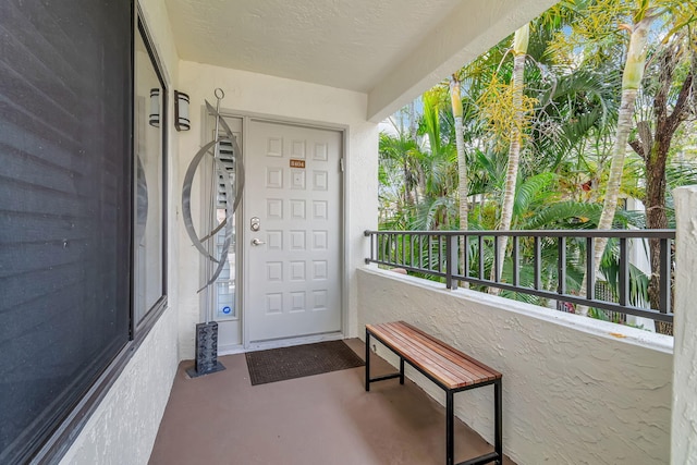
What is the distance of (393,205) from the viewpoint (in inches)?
208

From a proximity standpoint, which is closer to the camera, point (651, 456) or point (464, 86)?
point (651, 456)

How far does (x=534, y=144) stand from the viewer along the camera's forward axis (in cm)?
331

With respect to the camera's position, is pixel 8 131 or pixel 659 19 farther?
pixel 659 19

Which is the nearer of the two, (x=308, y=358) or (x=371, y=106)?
(x=308, y=358)

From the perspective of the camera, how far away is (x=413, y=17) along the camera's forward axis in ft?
6.63

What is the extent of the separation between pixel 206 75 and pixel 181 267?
164cm

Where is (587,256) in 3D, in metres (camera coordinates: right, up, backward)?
(1.04, -0.10, -1.30)

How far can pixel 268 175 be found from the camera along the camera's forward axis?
2793 mm

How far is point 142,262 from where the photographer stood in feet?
4.59

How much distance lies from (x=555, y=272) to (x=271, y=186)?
9.16 feet

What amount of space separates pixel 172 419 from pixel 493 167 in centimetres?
354

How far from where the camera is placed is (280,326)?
2.84m

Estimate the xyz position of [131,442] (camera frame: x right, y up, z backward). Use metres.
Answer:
(-0.84, -0.81, -1.15)

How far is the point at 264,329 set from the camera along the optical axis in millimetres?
2775

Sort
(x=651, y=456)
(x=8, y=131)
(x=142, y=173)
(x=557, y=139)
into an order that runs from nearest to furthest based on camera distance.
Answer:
1. (x=8, y=131)
2. (x=651, y=456)
3. (x=142, y=173)
4. (x=557, y=139)

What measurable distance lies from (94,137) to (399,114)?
200 inches

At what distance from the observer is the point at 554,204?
2.89 meters

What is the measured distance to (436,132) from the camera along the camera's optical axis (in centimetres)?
359

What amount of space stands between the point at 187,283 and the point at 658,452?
9.23 ft

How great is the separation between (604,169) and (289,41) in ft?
11.9

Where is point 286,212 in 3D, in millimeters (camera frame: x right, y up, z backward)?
(-588, 187, -2859)

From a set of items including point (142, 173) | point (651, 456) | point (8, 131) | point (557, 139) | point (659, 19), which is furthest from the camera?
point (557, 139)
